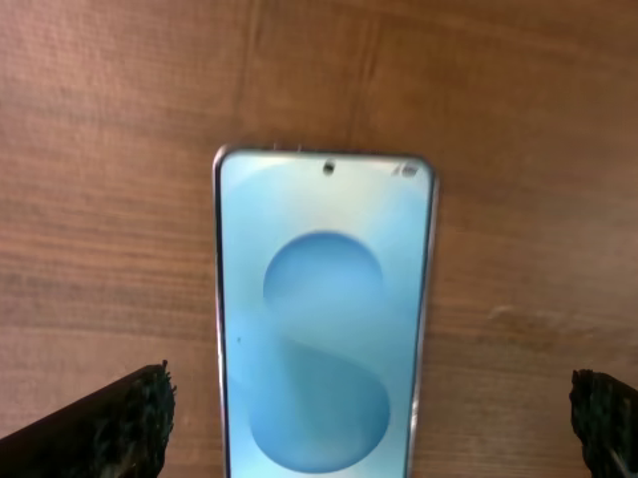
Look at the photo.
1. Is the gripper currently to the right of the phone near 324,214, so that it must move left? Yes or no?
Yes
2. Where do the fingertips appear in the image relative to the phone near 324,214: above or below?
Below
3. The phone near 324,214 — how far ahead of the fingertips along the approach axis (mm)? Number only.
64
